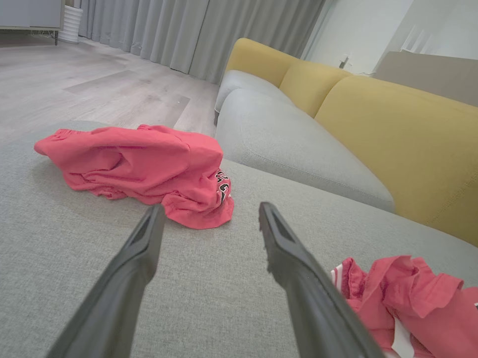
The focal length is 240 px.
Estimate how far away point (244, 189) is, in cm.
38.8
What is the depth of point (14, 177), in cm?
26.7
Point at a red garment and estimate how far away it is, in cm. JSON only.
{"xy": [153, 163], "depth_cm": 26.2}
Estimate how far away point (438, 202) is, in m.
0.696
